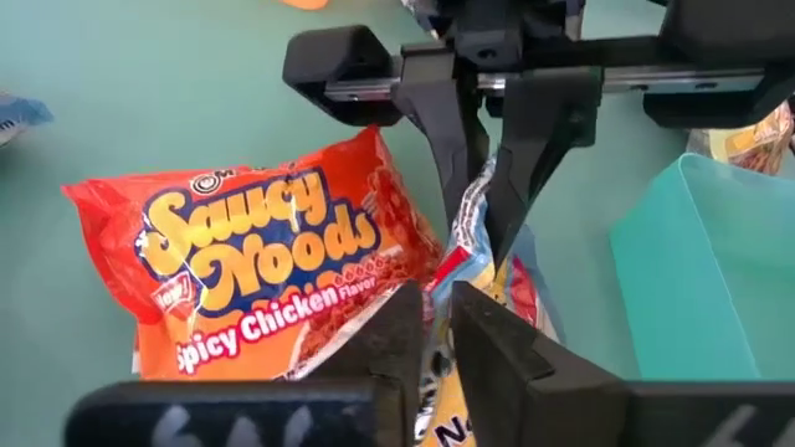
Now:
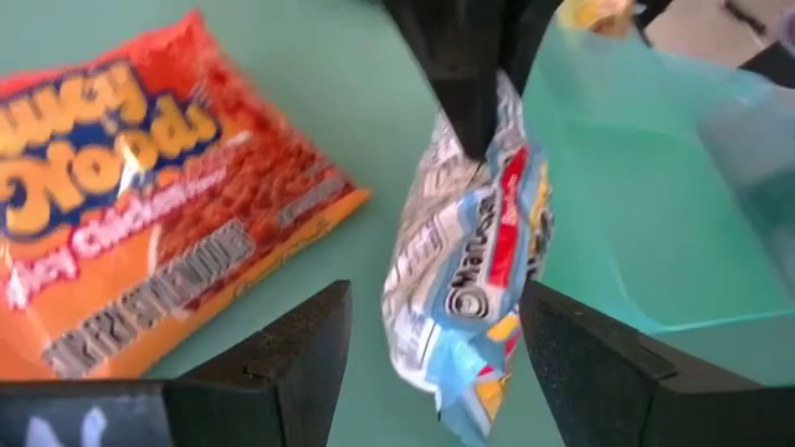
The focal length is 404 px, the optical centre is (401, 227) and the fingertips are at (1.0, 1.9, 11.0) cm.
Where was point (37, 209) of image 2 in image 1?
[225, 291]
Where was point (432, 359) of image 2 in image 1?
out of view
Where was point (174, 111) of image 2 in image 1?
[346, 218]
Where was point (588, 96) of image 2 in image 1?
[736, 228]
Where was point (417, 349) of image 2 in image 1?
out of view
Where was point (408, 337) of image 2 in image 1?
out of view
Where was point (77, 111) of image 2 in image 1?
[274, 209]
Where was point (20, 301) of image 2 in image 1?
[189, 368]
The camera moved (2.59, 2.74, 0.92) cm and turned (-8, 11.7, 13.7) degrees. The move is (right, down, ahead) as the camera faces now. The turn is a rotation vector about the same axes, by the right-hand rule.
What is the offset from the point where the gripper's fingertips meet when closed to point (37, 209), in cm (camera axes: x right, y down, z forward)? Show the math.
Match in image 1: (225, 291)
Lens distortion: small
Corrected for the turn = (225, 291) rotated by (8, -11.7, -13.7) degrees = (138, 292)
Parallax in x = 138 - 37 = 101 px
Pixels from centre = 138 - 401 = -263 px
Depth = (focal length × move right - pixels from centre × move ahead) / parallax = (404 × 2.59 - (-263) × 0.92) / 101 = (1046.36 - (-241.96)) / 101 = 1288.32 / 101 = 12.8 cm
Right of the camera ≈ -11.7 cm
Down from the camera ≈ -0.6 cm
Offset = (right, down, depth) - fingertips = (-11.7, -0.6, 12.8) - (1.0, 1.9, 11.0) = (-12.7, -2.5, 1.8) cm
Between the fingers? no
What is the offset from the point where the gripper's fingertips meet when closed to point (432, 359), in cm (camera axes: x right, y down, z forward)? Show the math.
Match in image 1: out of view, so can't triangulate
Depth ≈ 12.1 cm
Right of the camera = (x - centre x) × depth / focal length = (432 - 401) × 12.1 / 404 = 0.9 cm
Down from the camera = (y - centre y) × depth / focal length = (359 - 227) × 12.1 / 404 = 4.0 cm
Offset = (right, down, depth) - fingertips = (0.9, 4.0, 12.1) - (1.0, 1.9, 11.0) = (-0.1, 2.1, 1.1) cm
Between the fingers? no
